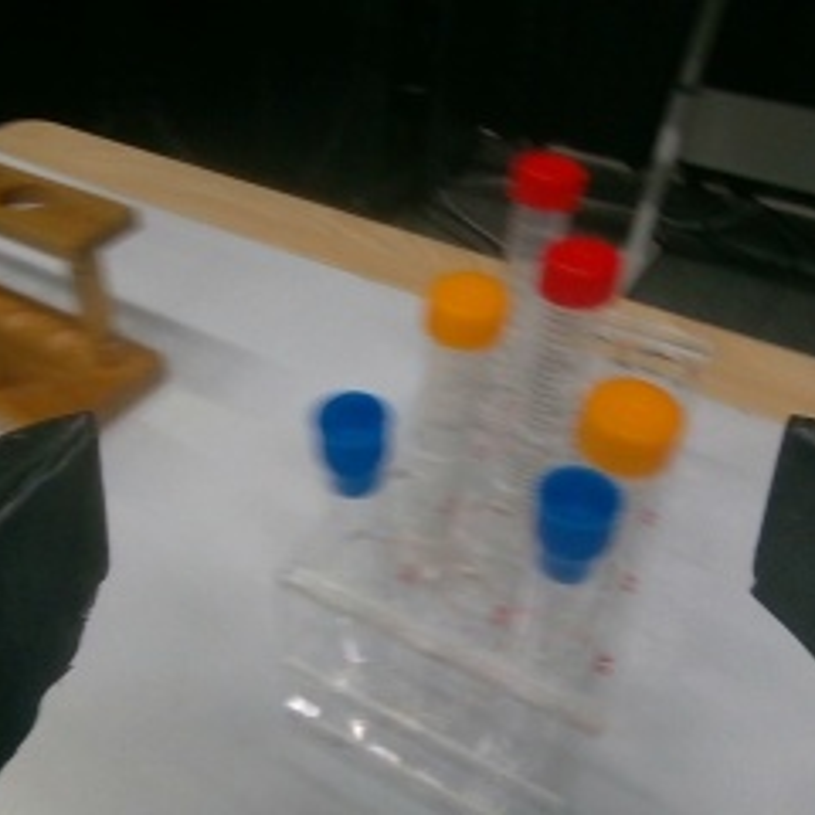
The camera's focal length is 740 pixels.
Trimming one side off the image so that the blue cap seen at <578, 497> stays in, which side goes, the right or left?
left

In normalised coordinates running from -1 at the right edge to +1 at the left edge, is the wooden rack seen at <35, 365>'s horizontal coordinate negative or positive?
positive

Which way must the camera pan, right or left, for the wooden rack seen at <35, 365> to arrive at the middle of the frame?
left

